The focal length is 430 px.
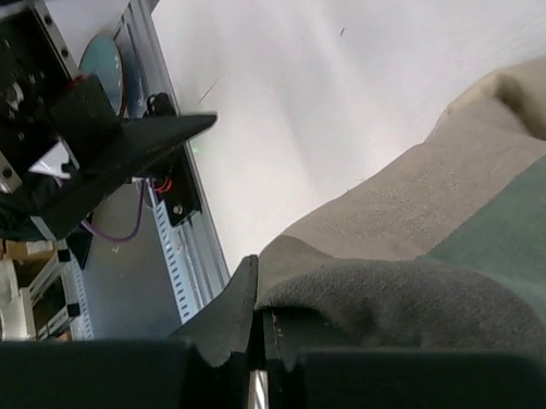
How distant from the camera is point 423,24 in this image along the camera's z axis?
1.176 ft

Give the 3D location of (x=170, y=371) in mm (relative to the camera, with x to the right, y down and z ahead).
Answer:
(-8, 13, 32)

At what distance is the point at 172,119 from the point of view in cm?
28.5

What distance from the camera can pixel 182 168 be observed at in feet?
1.969

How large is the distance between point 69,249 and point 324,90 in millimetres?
730

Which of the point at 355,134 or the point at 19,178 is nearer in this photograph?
the point at 19,178

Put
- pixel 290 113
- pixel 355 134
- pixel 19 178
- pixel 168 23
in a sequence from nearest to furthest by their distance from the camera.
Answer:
pixel 19 178, pixel 355 134, pixel 290 113, pixel 168 23

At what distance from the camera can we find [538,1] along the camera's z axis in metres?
0.300

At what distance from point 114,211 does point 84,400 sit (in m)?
0.791

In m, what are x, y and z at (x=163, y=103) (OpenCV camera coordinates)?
(-0.163, -0.150, 0.633)

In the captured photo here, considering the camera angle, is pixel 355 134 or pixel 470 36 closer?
pixel 470 36

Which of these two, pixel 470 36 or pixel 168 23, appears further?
pixel 168 23

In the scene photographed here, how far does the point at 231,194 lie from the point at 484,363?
1.667 feet

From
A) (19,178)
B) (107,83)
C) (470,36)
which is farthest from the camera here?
(107,83)

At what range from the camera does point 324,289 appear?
0.100m

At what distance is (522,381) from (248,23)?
537 mm

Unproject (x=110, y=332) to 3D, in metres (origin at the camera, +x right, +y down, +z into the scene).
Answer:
(-0.304, 0.239, 0.778)

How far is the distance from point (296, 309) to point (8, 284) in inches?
69.72

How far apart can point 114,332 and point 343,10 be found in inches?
25.86

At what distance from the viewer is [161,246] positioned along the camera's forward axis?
65.2 cm

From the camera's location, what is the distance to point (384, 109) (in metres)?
0.384

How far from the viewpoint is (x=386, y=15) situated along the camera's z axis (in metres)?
0.383

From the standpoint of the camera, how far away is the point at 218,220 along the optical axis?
554mm
